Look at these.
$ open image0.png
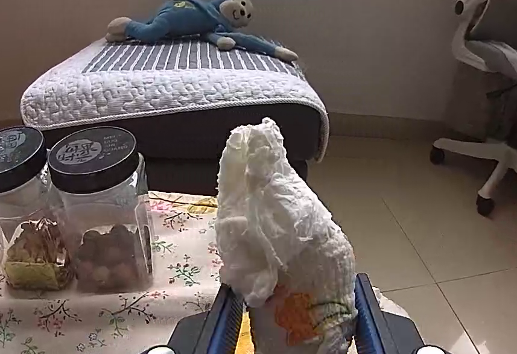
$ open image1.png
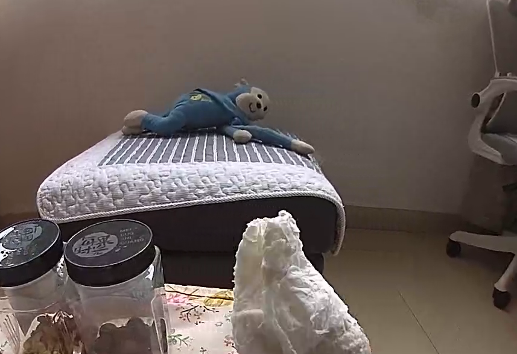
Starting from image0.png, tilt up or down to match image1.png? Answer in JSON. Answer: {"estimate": "up"}
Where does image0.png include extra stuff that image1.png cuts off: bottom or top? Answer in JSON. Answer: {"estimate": "bottom"}
